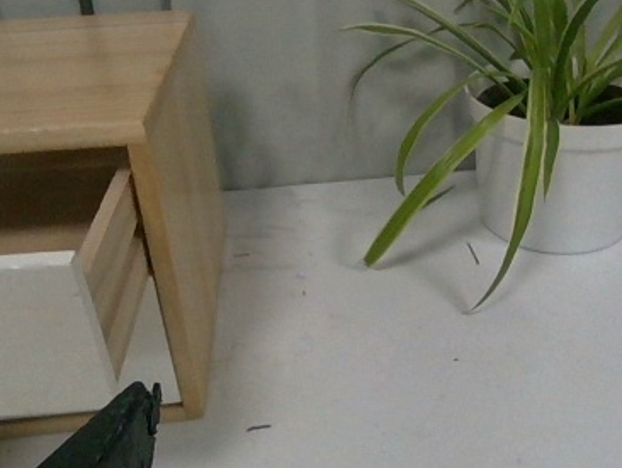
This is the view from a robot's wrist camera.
Operator: How far away does the surface at (383, 341) sit from the point where this was shot?
Robot: About 0.515 m.
Operator: What's the depth to the surface at (424, 279)?
Robot: About 0.582 m.
Operator: Estimate the distance from the camera to the surface at (565, 348).
Robot: About 0.496 m.
Operator: Is the surface at (384, 361) nearer the camera than the surface at (354, 274) is? Reply YES or NO.
Robot: YES.
Operator: Give the depth of the surface at (498, 327) relative to the camera.
Robot: About 0.520 m.
Operator: What's the distance from my viewpoint to the surface at (583, 439)?
Robot: About 0.421 m.
Operator: Length of the straight line joining the surface at (498, 327) and the surface at (384, 361)?
Robot: About 0.097 m.
